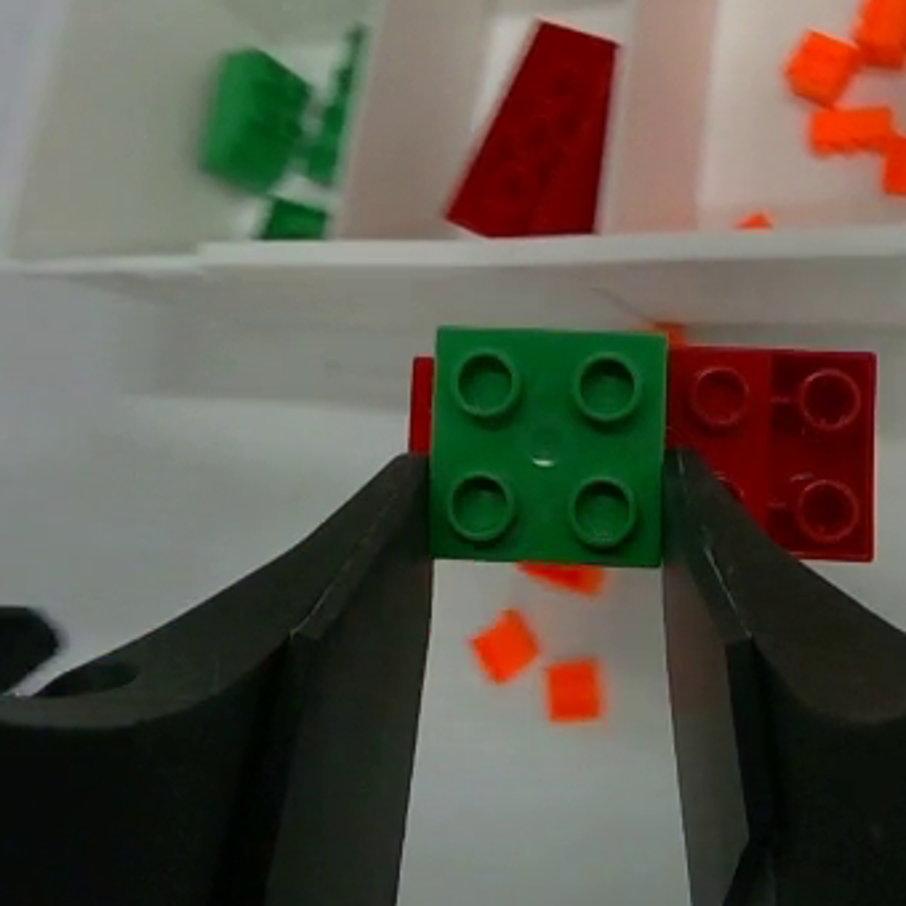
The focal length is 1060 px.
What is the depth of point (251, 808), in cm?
6.7
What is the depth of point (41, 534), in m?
0.423
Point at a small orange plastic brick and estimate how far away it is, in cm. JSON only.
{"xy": [891, 11], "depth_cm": 29.8}
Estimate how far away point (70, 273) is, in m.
0.319
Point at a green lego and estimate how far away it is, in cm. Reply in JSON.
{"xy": [547, 417], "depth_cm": 14.0}
